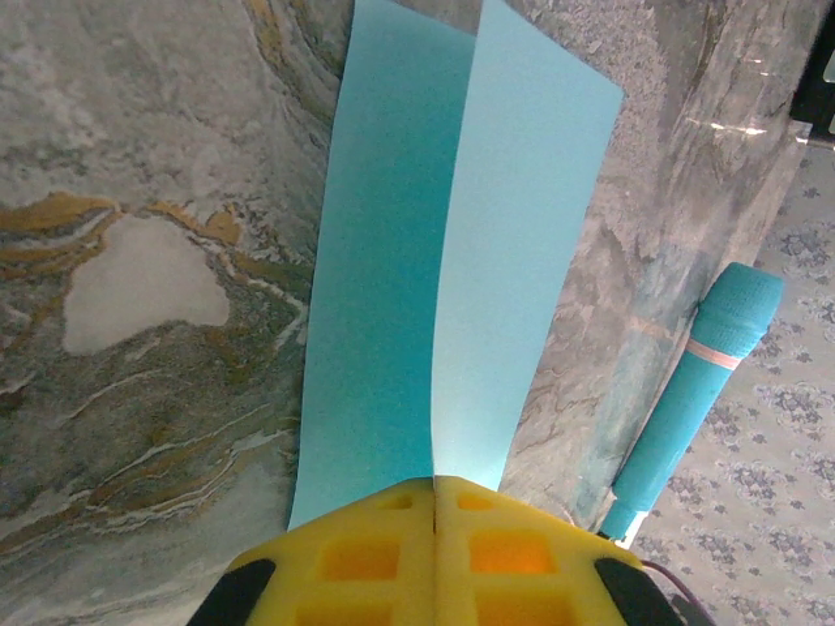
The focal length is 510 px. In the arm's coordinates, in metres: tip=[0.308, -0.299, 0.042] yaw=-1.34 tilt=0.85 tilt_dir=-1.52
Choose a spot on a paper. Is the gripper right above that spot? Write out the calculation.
Paper: at (427, 331)
Going straight down, the gripper lands at: (343, 439)
Gap right in the image: about 0.024 m
Gap up in the image: about 0.015 m
Image right, in the arm's axes = (cos(yaw), sin(yaw)) = (cos(-1.34), sin(-1.34)) = (0.229, -0.973)
Image up, in the arm's axes = (-sin(yaw), cos(yaw)) = (0.973, 0.229)
Move = gap right * image right + gap up * image up = 0.024 * (0.229, -0.973) + 0.015 * (0.973, 0.229) = (0.020, -0.020) m
Goal = tip + move = (0.308, -0.299) + (0.020, -0.020) = (0.328, -0.319) m
Distance to move = sqrt(0.020^2 + (-0.020)^2) = 0.028 m
Lined up (within 0.02 m)? 0.028 >= 0.02, so no
